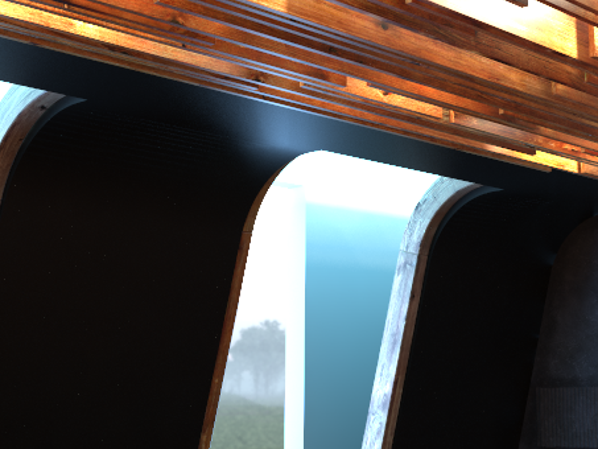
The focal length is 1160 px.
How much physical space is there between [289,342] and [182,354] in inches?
91.4

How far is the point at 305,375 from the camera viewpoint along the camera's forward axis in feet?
29.0

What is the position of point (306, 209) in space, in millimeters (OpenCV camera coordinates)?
(66, -123, 9007)

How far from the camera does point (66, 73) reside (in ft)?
16.3

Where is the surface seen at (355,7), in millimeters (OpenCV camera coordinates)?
(180, -695, 3659)

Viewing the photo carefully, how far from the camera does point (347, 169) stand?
938 cm

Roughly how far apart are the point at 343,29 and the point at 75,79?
62.4 inches

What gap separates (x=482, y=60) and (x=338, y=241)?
189 inches

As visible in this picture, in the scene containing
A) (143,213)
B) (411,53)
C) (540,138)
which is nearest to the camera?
(411,53)

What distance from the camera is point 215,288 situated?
6.81 meters

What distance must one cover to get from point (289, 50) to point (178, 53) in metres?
0.42

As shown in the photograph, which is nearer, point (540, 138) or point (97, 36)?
point (97, 36)

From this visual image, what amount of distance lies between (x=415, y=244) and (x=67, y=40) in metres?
4.39

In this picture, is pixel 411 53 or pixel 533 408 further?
pixel 533 408

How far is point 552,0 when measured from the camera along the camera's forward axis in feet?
11.8

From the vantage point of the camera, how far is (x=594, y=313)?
8858 millimetres

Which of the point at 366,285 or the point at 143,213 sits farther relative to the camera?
the point at 366,285

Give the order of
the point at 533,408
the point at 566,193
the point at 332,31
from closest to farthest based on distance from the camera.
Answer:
the point at 332,31, the point at 566,193, the point at 533,408

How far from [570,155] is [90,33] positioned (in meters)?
2.89

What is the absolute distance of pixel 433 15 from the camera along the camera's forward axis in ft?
12.6

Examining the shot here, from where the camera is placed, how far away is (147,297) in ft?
21.3

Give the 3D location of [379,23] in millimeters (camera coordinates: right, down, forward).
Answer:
(285, -715, 4065)

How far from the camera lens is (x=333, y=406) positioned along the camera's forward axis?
355 inches
